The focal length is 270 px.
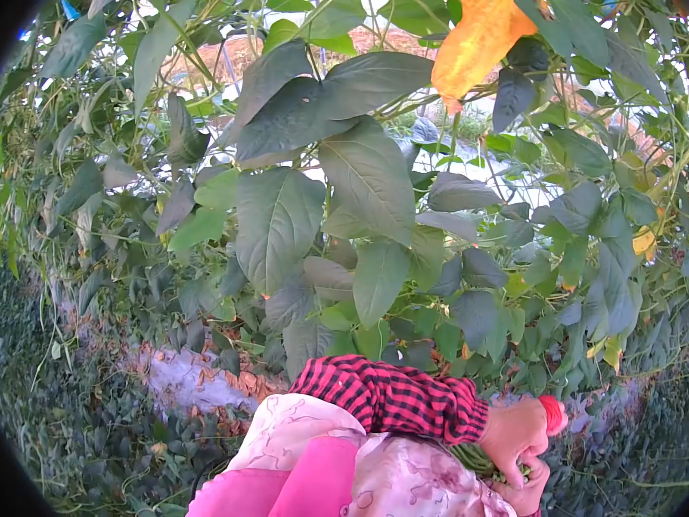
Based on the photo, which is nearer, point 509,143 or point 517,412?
point 517,412

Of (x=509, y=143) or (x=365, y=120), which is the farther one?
(x=509, y=143)

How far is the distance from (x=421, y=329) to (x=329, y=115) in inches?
22.82

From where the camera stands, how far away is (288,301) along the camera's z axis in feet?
1.299

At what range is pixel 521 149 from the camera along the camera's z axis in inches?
15.02

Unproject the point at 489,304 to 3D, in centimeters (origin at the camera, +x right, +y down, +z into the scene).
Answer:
(21.4, 7.0, 34.9)

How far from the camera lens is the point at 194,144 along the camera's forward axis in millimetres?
302

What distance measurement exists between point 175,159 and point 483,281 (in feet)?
1.665

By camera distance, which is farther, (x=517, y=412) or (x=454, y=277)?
(x=454, y=277)

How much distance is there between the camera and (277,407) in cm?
23.4

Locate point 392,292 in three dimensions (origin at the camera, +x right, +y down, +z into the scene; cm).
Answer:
(5.1, 3.6, 28.0)

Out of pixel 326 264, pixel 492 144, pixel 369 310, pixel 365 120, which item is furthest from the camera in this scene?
pixel 492 144

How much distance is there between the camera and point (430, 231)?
0.302m

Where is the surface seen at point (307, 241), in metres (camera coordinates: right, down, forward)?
(-0.027, -0.013, 0.191)

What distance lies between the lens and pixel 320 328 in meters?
0.374

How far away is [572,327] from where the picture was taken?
1.236 ft

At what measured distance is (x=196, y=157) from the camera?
0.330 meters

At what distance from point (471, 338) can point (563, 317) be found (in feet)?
0.522

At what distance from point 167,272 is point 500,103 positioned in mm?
700

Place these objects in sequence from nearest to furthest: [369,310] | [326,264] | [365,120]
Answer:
1. [365,120]
2. [369,310]
3. [326,264]

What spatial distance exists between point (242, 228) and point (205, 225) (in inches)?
5.00

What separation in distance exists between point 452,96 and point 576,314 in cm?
39.0

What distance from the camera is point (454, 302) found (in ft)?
1.219
